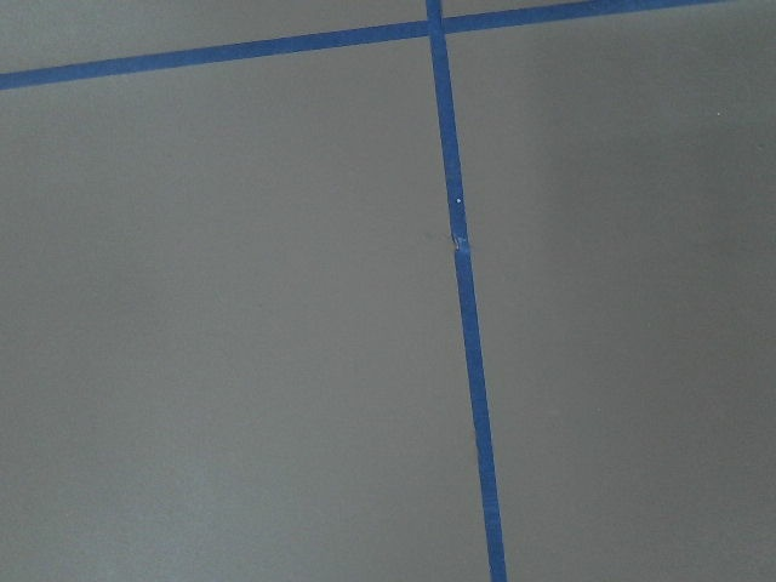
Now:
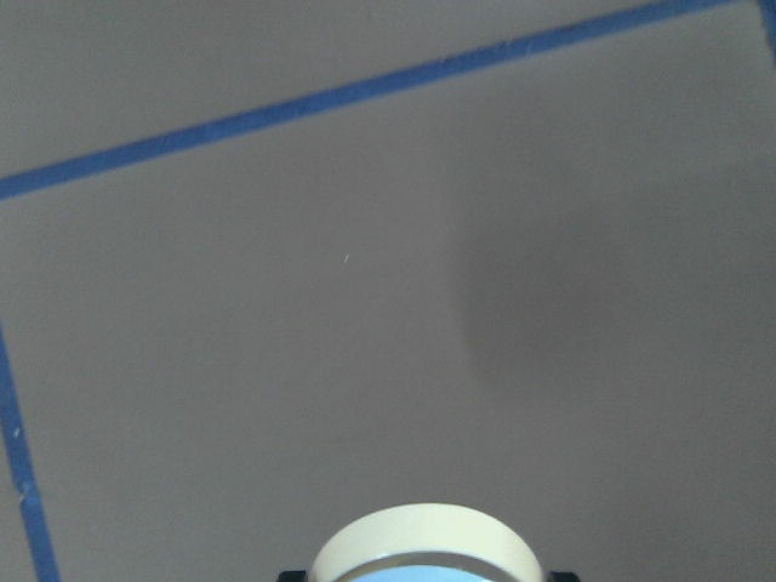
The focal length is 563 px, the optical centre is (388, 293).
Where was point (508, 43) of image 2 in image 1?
out of view
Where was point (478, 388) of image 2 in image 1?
out of view
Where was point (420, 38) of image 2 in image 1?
out of view
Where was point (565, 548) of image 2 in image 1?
out of view
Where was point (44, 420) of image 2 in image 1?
[480, 192]
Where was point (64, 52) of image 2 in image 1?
out of view
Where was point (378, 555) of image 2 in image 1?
out of view
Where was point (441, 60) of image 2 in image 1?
out of view
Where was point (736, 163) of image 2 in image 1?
out of view
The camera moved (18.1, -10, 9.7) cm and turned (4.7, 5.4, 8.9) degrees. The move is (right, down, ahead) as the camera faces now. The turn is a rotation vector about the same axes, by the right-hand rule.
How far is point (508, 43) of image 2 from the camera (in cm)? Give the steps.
In image 1: out of view, so can't triangulate
Estimated depth ≈ 28.5 cm
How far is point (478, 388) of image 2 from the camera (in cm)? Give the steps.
In image 1: out of view, so can't triangulate
Estimated depth ≈ 27.8 cm
